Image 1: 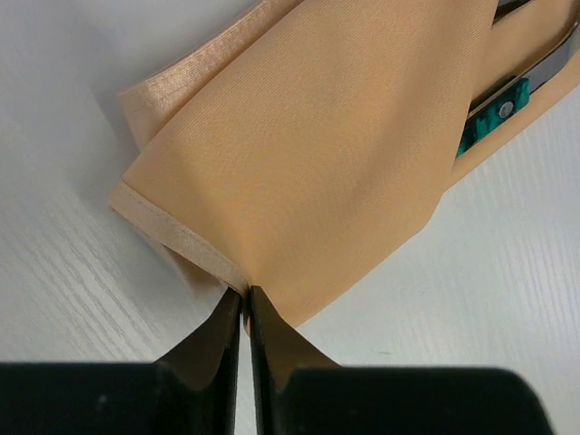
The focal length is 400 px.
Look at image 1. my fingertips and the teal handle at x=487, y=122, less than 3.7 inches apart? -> No
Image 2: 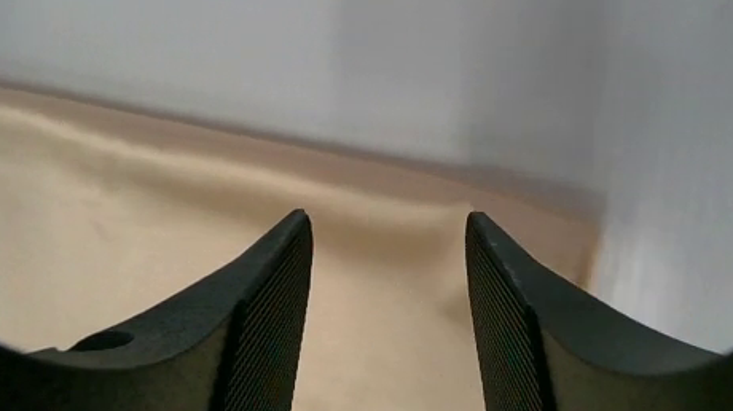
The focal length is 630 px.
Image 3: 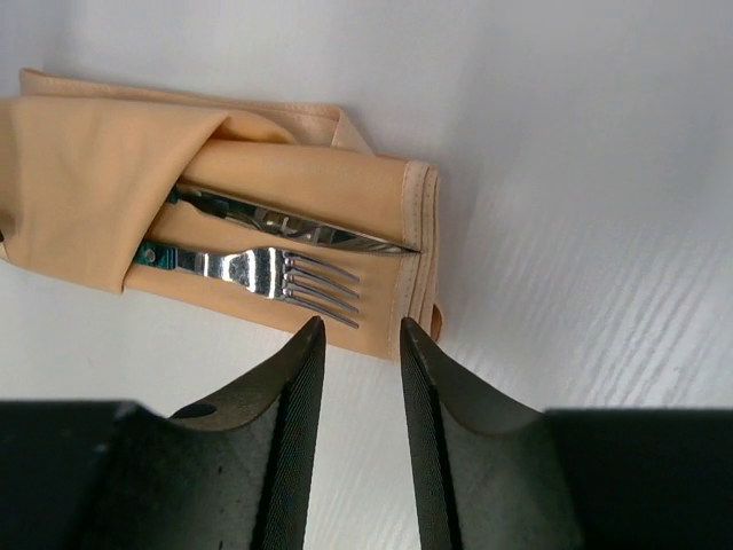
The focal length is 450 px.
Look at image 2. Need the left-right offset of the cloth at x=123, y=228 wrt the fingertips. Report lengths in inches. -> Left by 5.3 inches
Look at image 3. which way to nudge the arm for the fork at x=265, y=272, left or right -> Left
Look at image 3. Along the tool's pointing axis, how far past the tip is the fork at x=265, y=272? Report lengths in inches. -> 1.7 inches
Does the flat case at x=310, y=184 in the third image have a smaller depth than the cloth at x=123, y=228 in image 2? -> Yes
